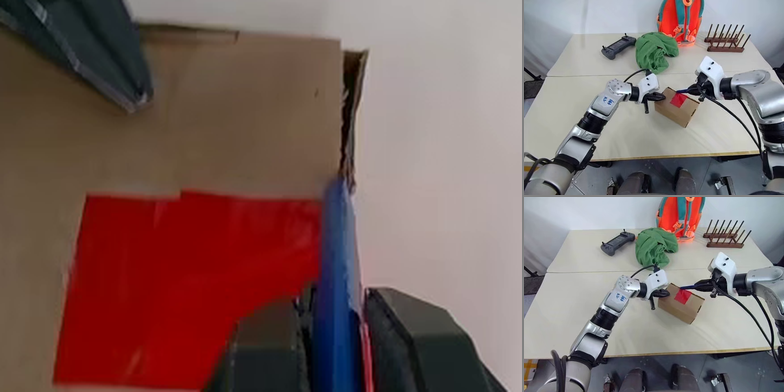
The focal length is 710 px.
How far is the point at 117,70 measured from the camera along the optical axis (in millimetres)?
164

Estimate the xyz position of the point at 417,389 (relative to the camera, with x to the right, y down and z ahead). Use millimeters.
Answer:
(15, 19, 67)

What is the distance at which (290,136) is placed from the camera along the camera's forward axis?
0.531ft

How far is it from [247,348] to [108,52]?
0.107m

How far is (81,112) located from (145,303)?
51mm

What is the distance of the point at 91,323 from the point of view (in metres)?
0.136

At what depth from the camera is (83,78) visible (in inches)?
6.52

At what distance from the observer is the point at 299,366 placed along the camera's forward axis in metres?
0.071

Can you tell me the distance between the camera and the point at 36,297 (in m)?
0.139

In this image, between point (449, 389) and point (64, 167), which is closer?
point (449, 389)

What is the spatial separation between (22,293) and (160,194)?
0.035 m

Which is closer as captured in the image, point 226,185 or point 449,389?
point 449,389

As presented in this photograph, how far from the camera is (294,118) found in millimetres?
164

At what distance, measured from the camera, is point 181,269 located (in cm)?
14.4

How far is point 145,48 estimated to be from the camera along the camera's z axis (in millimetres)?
175

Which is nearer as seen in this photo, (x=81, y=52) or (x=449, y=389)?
(x=449, y=389)

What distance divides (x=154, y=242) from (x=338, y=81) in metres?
0.059

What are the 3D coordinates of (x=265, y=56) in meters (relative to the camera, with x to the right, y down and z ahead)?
(0.001, -0.033, 0.173)

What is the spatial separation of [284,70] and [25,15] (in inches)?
2.31

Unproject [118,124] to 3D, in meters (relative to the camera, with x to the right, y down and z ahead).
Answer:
(-0.032, -0.016, 0.164)
